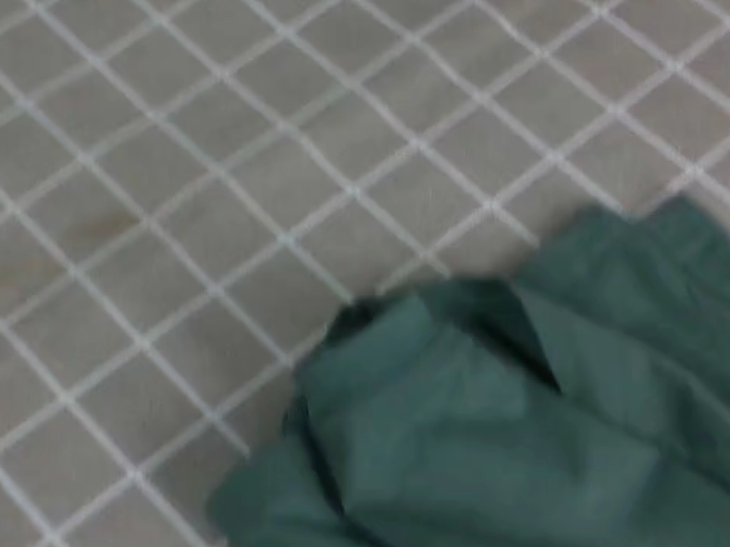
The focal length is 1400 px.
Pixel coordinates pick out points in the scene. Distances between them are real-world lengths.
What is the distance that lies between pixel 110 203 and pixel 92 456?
128mm

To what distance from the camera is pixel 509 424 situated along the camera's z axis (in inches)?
21.39

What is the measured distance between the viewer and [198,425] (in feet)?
1.93

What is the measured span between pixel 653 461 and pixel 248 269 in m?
0.20

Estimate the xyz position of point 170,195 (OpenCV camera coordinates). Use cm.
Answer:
(-9.0, -3.6, 65.1)

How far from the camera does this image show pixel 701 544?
1.702 feet

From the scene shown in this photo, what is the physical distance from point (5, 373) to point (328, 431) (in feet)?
0.53

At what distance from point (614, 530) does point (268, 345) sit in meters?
0.17

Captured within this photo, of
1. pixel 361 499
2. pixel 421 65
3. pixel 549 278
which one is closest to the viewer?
pixel 361 499

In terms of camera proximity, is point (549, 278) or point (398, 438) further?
point (549, 278)

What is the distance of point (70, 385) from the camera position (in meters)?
0.60

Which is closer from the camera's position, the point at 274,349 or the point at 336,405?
the point at 336,405

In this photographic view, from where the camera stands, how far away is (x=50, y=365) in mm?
607

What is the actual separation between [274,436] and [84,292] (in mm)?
114

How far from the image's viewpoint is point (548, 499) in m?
0.53

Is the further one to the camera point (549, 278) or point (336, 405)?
point (549, 278)

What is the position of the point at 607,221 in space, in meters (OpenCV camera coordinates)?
(0.106, -0.023, 0.617)

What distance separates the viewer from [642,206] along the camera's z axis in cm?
63.2

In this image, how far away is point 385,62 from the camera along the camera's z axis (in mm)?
686

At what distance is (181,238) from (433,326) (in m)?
0.14

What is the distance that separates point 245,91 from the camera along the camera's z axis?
68.1cm

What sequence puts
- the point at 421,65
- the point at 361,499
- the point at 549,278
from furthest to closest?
the point at 421,65, the point at 549,278, the point at 361,499

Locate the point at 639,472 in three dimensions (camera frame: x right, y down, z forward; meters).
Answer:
(0.105, 0.076, 0.536)
